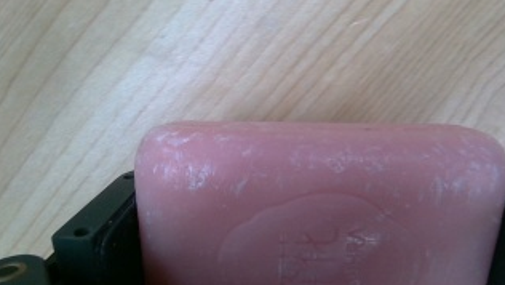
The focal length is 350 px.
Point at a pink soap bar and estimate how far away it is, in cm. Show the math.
Location: (320, 224)
Edges: (140, 236), (493, 239)
Size in pixels = sqrt((493 - 140)^2 + (239 - 236)^2) = 353 px
Actual size: about 7.7 cm
Distance from the camera = focal length * actual size / size in pixels = 350 * 7.7 / 353 = 7.6 cm
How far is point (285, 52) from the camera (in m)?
0.110
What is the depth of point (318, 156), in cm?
6.8
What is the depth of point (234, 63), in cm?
11.1
